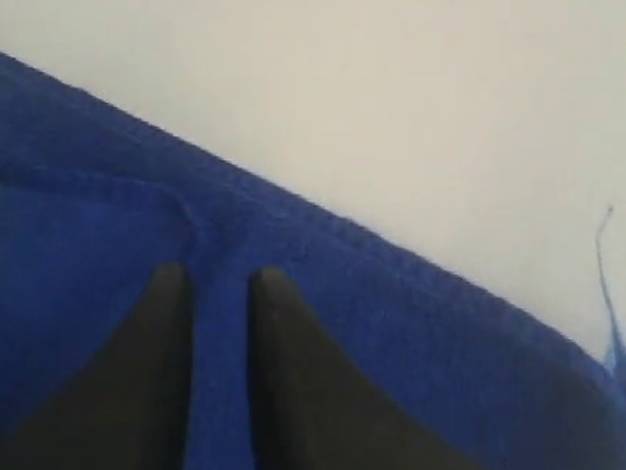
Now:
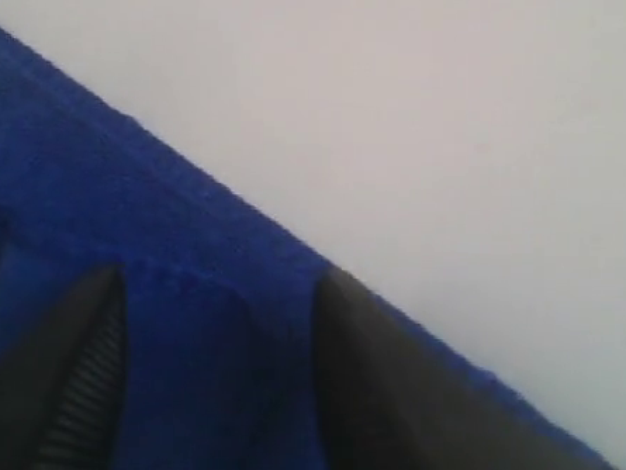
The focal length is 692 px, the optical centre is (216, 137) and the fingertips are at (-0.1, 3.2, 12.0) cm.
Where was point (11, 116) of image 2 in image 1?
out of view
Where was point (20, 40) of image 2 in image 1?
out of view
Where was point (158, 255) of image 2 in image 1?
[108, 174]
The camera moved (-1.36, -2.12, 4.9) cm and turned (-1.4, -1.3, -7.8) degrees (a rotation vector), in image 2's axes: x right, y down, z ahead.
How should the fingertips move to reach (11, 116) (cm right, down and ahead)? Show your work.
In image 1: out of view, so can't triangulate
Estimated depth ≈ 18.0 cm
Right of the camera = (x - centre x) · depth / focal length = (11 - 216) · 18.0 / 692 = -5.3 cm
Down from the camera = (y - centre y) · depth / focal length = (116 - 137) · 18.0 / 692 = -0.5 cm
Offset = (right, down, depth) - fingertips = (-5.3, -0.5, 18.0) - (-0.1, 3.2, 12.0) = (-5.2, -3.7, 6.0) cm
Between the fingers? no
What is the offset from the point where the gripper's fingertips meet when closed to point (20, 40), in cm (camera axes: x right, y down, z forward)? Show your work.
In image 1: out of view, so can't triangulate
Estimated depth ≈ 19.4 cm
Right of the camera = (x - centre x) · depth / focal length = (20 - 216) · 19.4 / 692 = -5.5 cm
Down from the camera = (y - centre y) · depth / focal length = (40 - 137) · 19.4 / 692 = -2.7 cm
Offset = (right, down, depth) - fingertips = (-5.5, -2.7, 19.4) - (-0.1, 3.2, 12.0) = (-5.4, -5.9, 7.4) cm
Between the fingers? no
